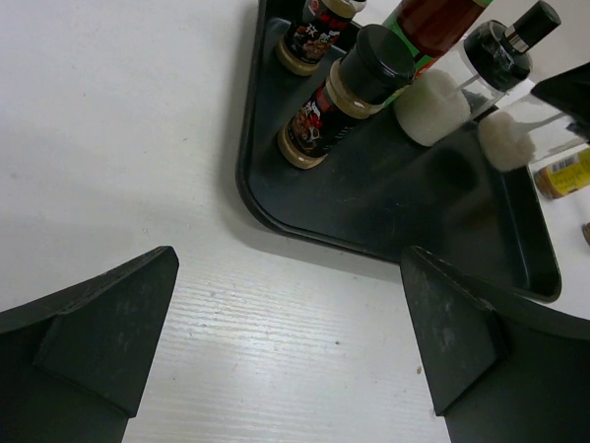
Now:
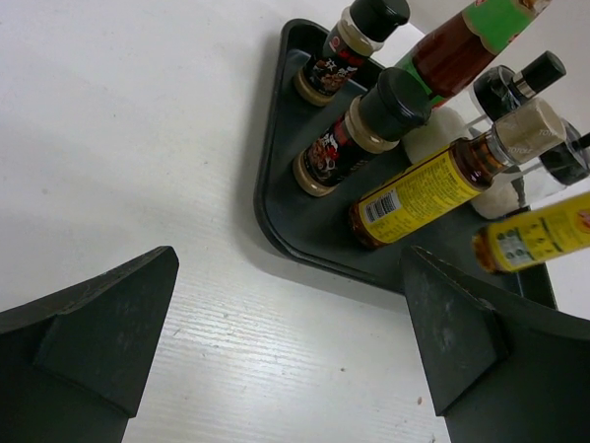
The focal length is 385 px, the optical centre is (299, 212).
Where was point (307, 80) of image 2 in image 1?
[289, 48]
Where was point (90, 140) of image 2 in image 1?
[59, 121]
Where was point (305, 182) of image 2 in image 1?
[291, 154]
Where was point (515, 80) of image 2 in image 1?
[507, 34]
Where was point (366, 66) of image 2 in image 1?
[349, 29]
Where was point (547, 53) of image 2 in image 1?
[540, 3]
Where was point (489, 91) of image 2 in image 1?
[479, 48]
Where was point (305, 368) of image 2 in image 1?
[298, 343]
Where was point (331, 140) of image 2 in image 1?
[313, 108]
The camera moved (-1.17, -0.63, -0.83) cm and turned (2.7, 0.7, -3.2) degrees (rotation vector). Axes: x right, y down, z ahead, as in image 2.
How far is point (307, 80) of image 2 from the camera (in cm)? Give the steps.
In image 1: (289, 48)
Lens distortion: small
With the camera's turn undone = (289, 48) rotated by (-2.7, -0.7, 3.2) degrees = (293, 69)
Disparity in x = 293 - 307 = -14 px
Pixels from centre = 293 - 299 = -6 px
Depth = (focal length × move right - pixels from centre × move ahead) / disparity = (385 × (-1.17) - (-6) × (-0.83)) / (-14) = (-450.45 - 4.98) / (-14) = -455.43 / (-14) = 32.5 cm
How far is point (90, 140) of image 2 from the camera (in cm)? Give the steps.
In image 1: (59, 121)
Lens distortion: small
With the camera's turn undone = (59, 121) rotated by (-2.7, -0.7, 3.2) degrees = (60, 126)
Disparity in x = 60 - 90 = -30 px
Pixels from centre = 60 - 299 = -239 px
Depth = (focal length × move right - pixels from centre × move ahead) / disparity = (385 × (-1.17) - (-239) × (-0.83)) / (-30) = (-450.45 - 198.37) / (-30) = -648.82 / (-30) = 21.6 cm
